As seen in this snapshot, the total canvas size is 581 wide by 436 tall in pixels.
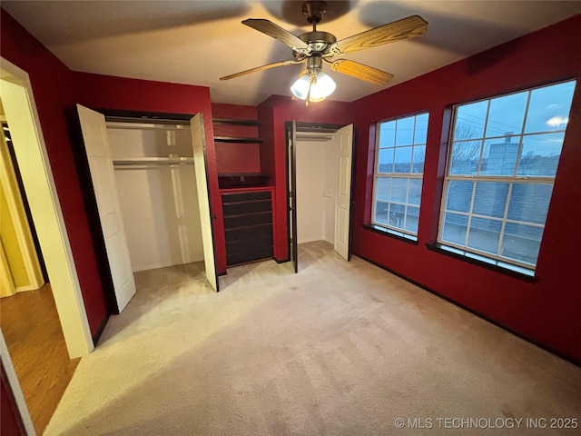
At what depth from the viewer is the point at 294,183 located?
3.00 metres

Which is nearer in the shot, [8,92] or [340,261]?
[8,92]

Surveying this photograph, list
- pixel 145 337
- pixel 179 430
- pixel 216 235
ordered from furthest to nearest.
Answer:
pixel 216 235, pixel 145 337, pixel 179 430

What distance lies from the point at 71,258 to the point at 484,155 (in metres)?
3.68

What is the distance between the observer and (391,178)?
3180 millimetres

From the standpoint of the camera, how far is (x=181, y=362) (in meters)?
1.80

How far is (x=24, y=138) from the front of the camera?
1.51 meters

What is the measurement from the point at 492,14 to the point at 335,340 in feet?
8.52

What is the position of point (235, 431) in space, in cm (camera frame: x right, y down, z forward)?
(-31, 122, 132)

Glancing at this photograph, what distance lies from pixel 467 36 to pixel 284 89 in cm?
177

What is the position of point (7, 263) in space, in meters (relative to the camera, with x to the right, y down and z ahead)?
(-3.44, 0.56, 2.81)

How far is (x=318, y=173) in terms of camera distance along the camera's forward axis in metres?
4.36

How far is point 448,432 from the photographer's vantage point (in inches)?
51.2

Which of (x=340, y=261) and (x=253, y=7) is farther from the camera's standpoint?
(x=340, y=261)

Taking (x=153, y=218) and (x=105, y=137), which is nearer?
(x=105, y=137)

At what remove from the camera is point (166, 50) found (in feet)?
6.08

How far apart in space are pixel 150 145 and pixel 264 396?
10.5 feet

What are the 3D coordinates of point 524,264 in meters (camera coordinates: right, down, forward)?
(2.05, 0.41, 2.02)

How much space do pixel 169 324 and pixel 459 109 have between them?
3593mm

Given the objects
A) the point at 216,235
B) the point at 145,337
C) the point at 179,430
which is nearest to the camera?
the point at 179,430

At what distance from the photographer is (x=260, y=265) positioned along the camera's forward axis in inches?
138

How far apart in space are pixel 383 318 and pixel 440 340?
1.56ft

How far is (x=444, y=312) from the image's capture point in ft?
7.61
